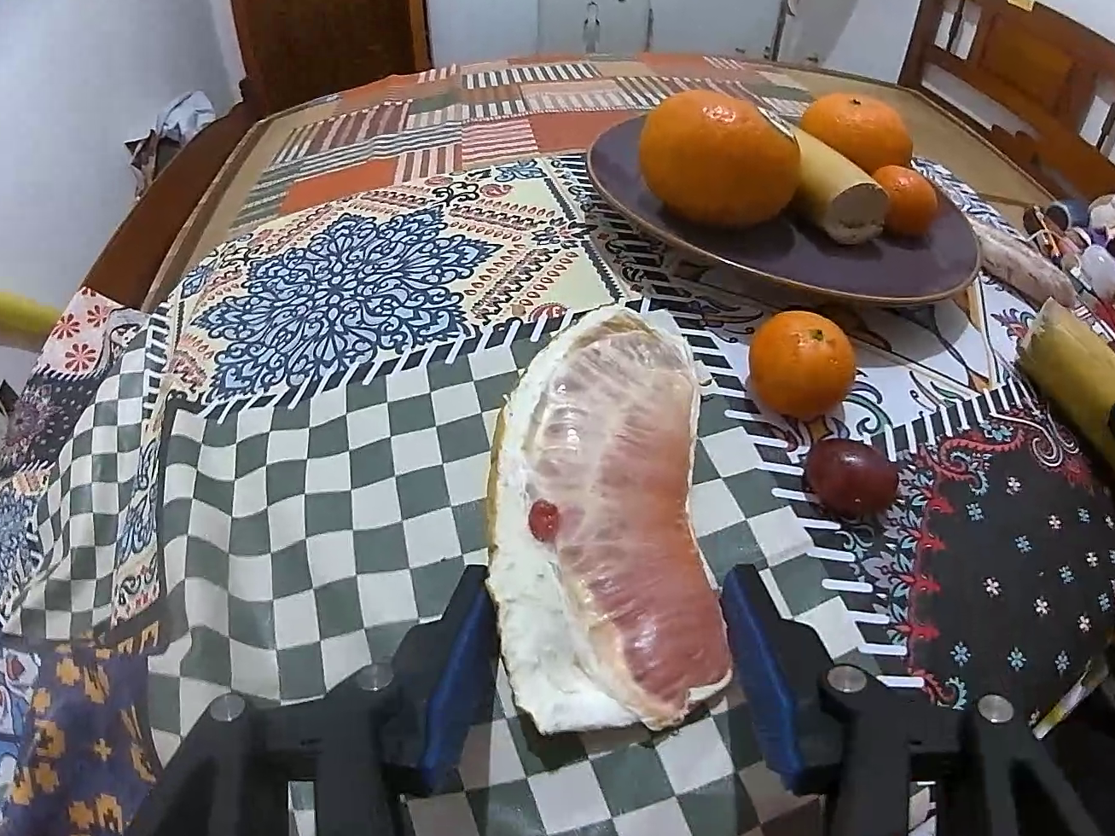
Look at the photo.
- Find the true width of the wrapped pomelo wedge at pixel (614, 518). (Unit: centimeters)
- It measures about 4.8 cm.
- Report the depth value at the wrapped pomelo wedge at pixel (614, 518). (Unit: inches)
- The camera is 4.5 in from the wrapped pomelo wedge at pixel (614, 518).
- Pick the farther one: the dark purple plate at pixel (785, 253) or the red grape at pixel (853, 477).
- I'd go with the dark purple plate.
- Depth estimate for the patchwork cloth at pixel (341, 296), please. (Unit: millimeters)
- 195 mm from the camera.
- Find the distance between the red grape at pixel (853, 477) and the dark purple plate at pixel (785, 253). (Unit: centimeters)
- Close to 11.1 cm.
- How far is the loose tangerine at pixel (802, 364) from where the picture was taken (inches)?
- The depth is 5.6 in.
